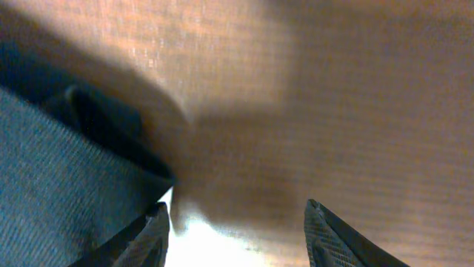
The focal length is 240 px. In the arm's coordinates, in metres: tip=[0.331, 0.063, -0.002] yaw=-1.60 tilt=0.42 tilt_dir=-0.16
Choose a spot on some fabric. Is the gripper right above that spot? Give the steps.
Fabric: pixel (84, 181)
Spot straight below the gripper: (233, 211)
Gap right in the picture ≈ -0.058 m
Gap up in the picture ≈ 0.016 m
Picture right, in the arm's axes = (cos(yaw), sin(yaw)) = (cos(-1.60), sin(-1.60)) = (-0.029, -1.000)
Picture up, in the arm's axes = (-sin(yaw), cos(yaw)) = (1.000, -0.029)
Move = gap right * picture right + gap up * picture up = -0.058 * (-0.029, -1.000) + 0.016 * (1.000, -0.029) = (0.018, 0.058) m
New position = tip + move = (0.331, 0.063) + (0.018, 0.058) = (0.349, 0.121) m
Distance to move = sqrt(0.018^2 + 0.058^2) = 0.061 m
Lined up (within 0.02 m)? 0.061 >= 0.02, so no
